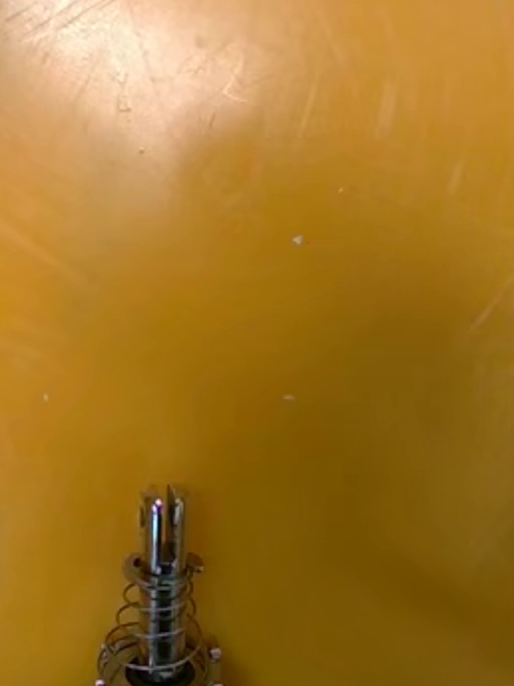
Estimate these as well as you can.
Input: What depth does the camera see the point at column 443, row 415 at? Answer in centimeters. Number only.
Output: 9.6
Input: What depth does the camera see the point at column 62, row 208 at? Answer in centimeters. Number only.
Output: 9.0
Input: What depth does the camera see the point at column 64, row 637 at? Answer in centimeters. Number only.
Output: 9.8
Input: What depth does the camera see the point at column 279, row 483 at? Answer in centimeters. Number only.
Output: 9.7
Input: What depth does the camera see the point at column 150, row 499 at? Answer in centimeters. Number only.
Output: 9.4
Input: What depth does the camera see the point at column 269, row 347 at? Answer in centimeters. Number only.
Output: 9.4
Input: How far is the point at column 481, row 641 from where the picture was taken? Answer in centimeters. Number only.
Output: 10.1
